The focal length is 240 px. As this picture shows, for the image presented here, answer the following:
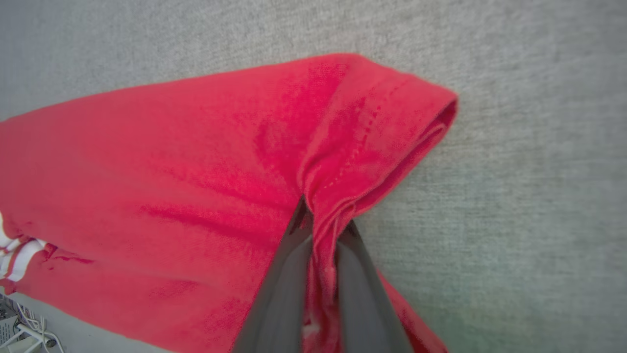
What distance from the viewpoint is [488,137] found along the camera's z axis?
7.7 cm

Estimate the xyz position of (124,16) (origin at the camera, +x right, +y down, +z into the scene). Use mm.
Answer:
(-109, -92, 134)

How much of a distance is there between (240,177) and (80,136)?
0.125m

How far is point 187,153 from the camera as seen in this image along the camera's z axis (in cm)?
12.0

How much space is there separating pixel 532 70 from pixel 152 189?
171 mm

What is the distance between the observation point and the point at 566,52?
0.224 ft

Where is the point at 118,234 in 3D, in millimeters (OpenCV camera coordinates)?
(-121, 37, 147)

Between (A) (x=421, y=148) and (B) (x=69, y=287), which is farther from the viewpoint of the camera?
(B) (x=69, y=287)

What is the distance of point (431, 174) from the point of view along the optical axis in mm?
84

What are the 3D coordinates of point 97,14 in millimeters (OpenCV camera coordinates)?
(-136, -102, 144)

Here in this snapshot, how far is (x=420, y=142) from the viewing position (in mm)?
80

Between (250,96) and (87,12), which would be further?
(87,12)

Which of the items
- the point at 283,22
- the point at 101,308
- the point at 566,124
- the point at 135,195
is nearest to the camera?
the point at 566,124

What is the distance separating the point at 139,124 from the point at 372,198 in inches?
5.04

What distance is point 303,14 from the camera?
96 mm

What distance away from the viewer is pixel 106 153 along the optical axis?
5.58 inches

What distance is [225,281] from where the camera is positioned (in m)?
0.119

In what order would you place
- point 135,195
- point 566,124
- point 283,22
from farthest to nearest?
point 135,195, point 283,22, point 566,124

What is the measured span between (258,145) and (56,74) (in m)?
0.184

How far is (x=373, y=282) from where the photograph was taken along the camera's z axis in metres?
0.062

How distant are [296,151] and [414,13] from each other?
6.5 centimetres

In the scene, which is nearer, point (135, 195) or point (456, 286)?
point (456, 286)

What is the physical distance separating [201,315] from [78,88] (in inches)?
6.60
